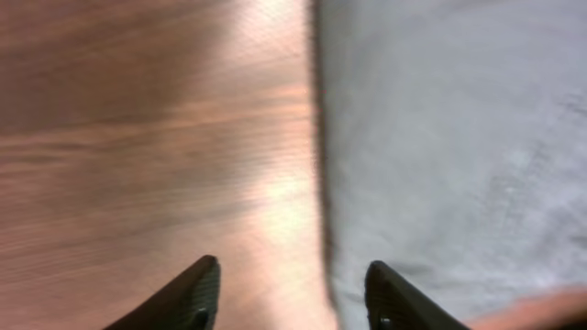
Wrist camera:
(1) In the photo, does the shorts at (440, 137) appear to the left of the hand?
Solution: No
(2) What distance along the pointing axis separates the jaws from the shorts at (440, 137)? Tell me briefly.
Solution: Still 137 mm.
